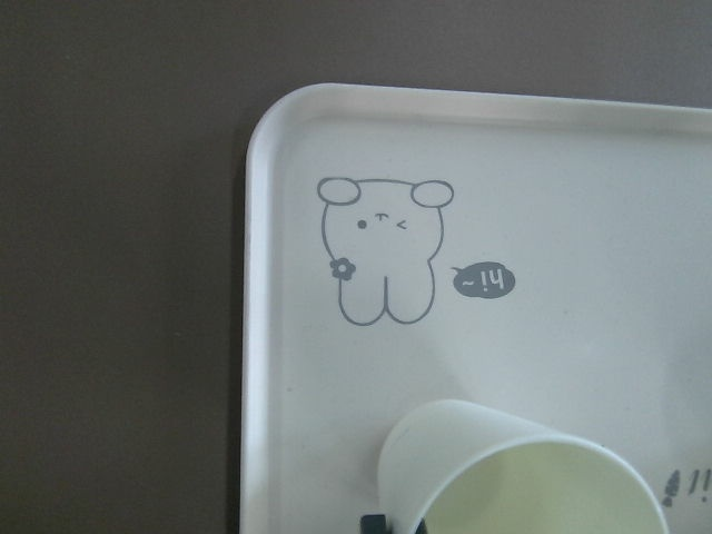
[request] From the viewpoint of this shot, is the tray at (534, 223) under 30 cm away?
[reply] yes
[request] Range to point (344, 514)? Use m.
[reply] 0.22 m
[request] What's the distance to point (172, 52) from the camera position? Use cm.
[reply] 22 cm
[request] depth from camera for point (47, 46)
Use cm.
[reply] 21 cm
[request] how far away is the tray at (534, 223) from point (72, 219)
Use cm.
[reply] 20 cm
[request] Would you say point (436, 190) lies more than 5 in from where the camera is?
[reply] yes
